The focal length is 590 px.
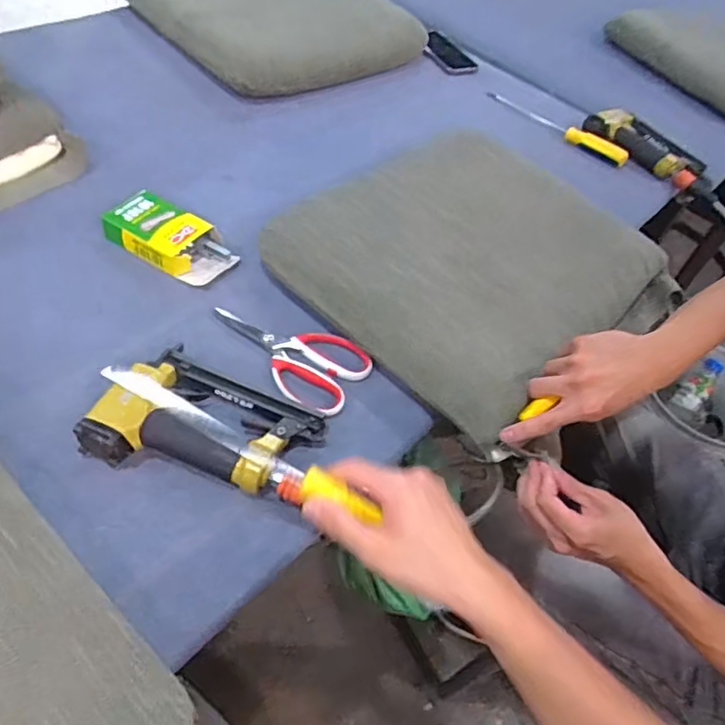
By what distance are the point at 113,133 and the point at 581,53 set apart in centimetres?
131.9

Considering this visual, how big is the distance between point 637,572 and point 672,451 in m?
0.430

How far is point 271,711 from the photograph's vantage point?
1100 mm

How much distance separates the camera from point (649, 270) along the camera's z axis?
31.50 inches

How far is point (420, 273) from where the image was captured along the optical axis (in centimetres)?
68.1

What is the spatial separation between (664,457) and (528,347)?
0.443 meters

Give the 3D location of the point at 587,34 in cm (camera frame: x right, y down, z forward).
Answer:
(61.0, -89.0, 160.2)

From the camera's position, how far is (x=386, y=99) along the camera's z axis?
1.027 m

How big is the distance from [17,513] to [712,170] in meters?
1.429

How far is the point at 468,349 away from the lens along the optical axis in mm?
630

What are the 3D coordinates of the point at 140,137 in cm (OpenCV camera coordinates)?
(-32.7, -33.1, 87.2)

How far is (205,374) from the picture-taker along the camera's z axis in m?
0.603

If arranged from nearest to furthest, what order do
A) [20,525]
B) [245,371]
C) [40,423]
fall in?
1. [20,525]
2. [40,423]
3. [245,371]

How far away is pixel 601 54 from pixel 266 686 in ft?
5.630

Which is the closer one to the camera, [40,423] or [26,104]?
[40,423]

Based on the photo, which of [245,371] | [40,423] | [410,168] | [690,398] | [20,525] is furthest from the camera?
[690,398]

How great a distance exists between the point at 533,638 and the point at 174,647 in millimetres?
274

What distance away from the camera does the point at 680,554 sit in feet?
2.884

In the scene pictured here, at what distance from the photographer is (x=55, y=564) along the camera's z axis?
1.436 feet

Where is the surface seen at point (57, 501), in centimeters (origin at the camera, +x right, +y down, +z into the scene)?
(-26.3, 12.0, 51.0)

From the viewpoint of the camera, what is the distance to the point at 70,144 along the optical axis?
0.814 m

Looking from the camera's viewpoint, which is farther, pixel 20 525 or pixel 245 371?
pixel 245 371

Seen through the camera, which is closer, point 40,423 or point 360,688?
point 40,423
